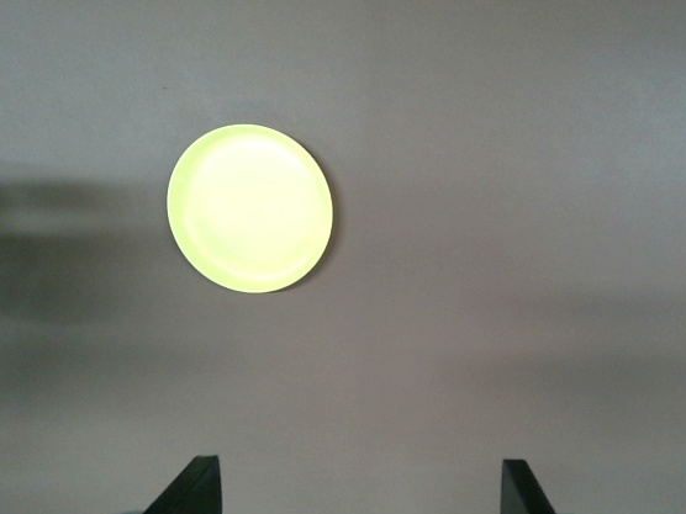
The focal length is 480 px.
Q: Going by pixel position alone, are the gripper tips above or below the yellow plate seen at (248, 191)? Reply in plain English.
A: The gripper tips appear below the yellow plate seen at (248, 191) in the photo.
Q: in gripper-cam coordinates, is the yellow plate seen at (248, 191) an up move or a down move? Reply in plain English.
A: In the camera picture, the jaws need to travel toward the yellow plate by going up.
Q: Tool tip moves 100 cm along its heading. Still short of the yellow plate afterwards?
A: no
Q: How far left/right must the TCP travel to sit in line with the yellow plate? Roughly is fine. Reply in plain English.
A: Taken left-right from the claw, the yellow plate is located 15 cm left.
